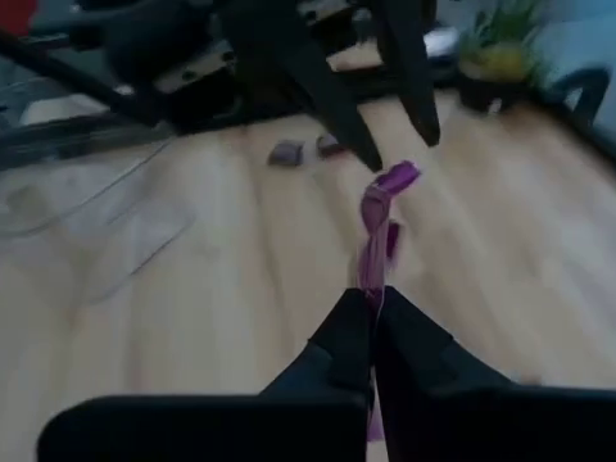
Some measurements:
Range to the spot at (227, 392)? -> 31.9 cm.
Which one is less deep in the scene, the spot at (171, 238) or the spot at (386, 122)? -> The spot at (171, 238).
Depth of the spot at (230, 309) from the viewer? -> 37.1 cm.
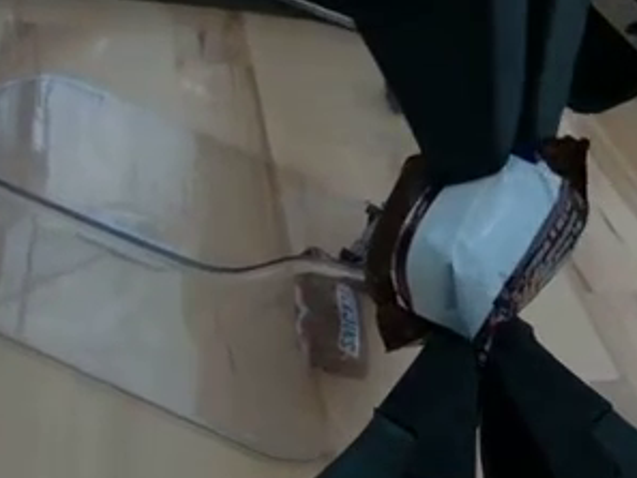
Range to the spot at (277, 142)? -> 37.3 cm.
Which one is less deep in the scene, the spot at (170, 223) or the spot at (573, 434)? -> The spot at (573, 434).
Depth of the spot at (249, 271) from the viewer? -> 30.1 cm.
